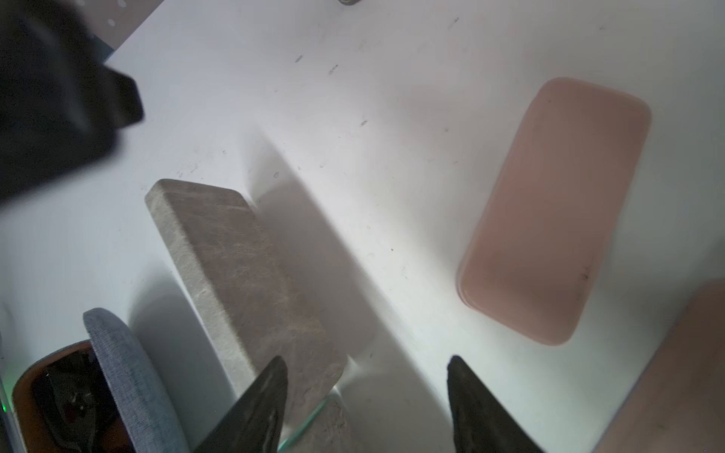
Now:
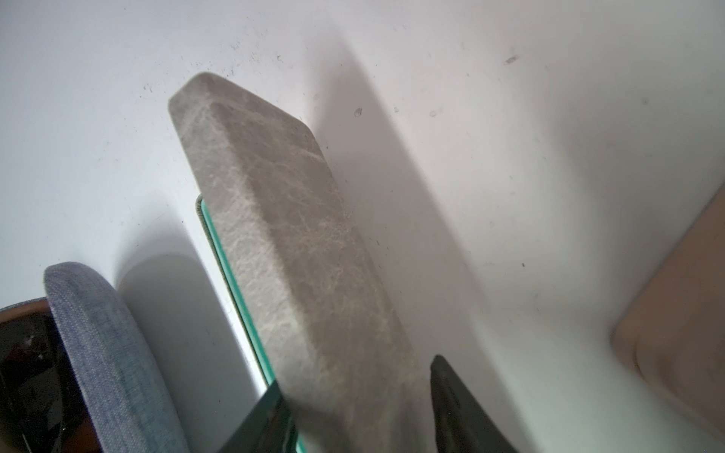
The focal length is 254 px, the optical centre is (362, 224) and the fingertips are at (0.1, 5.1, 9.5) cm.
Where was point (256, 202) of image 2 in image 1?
[187, 235]
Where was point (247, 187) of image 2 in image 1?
[181, 229]
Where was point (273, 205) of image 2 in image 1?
[197, 236]
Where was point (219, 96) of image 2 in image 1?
[168, 189]
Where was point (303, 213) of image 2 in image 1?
[221, 239]
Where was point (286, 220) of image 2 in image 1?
[206, 243]
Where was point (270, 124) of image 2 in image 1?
[203, 196]
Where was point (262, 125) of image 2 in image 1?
[196, 198]
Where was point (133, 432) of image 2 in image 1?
[140, 406]
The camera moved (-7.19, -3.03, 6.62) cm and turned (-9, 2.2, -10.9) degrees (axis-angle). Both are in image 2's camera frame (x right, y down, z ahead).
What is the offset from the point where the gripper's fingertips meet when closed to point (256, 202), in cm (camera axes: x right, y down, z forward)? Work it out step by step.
Same point in image 1: (187, 235)
Lens distortion: small
Without the rotation = (187, 235) rotated by (9, -2.2, 10.9) degrees = (174, 159)
Shift in x = 174 - 256 = -82 px
Pixels from centre = 174 - 362 = -188 px
Depth = (focal length · move right - pixels from centre · move ahead) / shift = (254 · (-7.19) - (-188) · 6.62) / (-82) = (-1826.26 - (-1244.56)) / (-82) = -581.7 / (-82) = 7.1 cm
Right of the camera = (x - centre x) · depth / focal length = (256 - 362) · 7.1 / 254 = -3.0 cm
Down from the camera = (y - centre y) · depth / focal length = (202 - 224) · 7.1 / 254 = -0.6 cm
From the fingertips = (right, down, depth) - fingertips = (-3.0, -0.6, 7.1) - (0.1, 5.1, 9.5) = (-3.1, -5.7, -2.4) cm
Is that point where the fingertips would close? no
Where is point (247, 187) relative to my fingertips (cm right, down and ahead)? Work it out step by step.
Same point in image 1: (181, 229)
Lens distortion: small
Without the rotation = (181, 229) rotated by (9, -2.2, 10.9) degrees = (168, 151)
Shift in x = 168 - 247 = -79 px
Pixels from centre = 168 - 362 = -194 px
Depth = (focal length · move right - pixels from centre · move ahead) / shift = (254 · (-7.19) - (-194) · 6.62) / (-79) = (-1826.26 - (-1284.28)) / (-79) = -541.98 / (-79) = 6.9 cm
Right of the camera = (x - centre x) · depth / focal length = (247 - 362) · 6.9 / 254 = -3.1 cm
Down from the camera = (y - centre y) · depth / focal length = (187 - 224) · 6.9 / 254 = -1.0 cm
From the fingertips = (right, down, depth) - fingertips = (-3.1, -1.0, 6.9) - (0.1, 5.1, 9.5) = (-3.2, -6.1, -2.6) cm
Is that point where the fingertips would close? no
